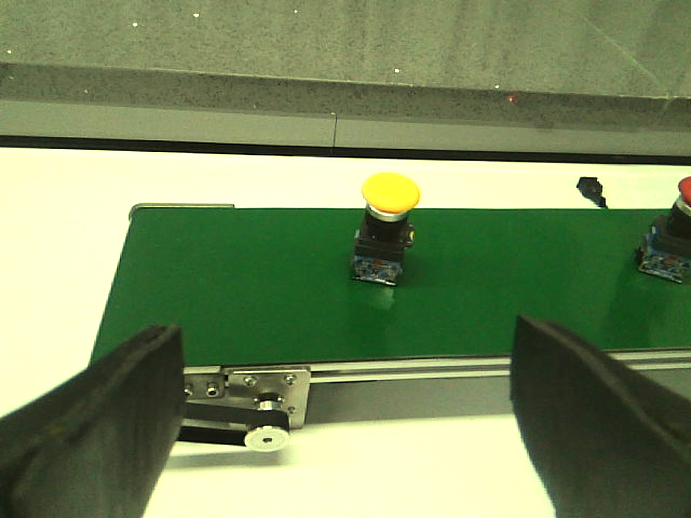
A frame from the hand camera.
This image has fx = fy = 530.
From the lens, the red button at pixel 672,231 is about 39 centimetres away.
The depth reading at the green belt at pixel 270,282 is 37 centimetres.
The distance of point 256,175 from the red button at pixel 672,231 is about 39 centimetres.
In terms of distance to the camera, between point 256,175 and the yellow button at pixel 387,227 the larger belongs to point 256,175.
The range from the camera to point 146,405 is 9 centimetres.
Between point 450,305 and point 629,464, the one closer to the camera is point 629,464.
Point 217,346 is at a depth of 32 centimetres.
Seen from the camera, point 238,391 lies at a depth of 32 centimetres.
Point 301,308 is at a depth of 35 centimetres.
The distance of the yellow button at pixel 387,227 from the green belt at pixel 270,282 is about 9 centimetres.
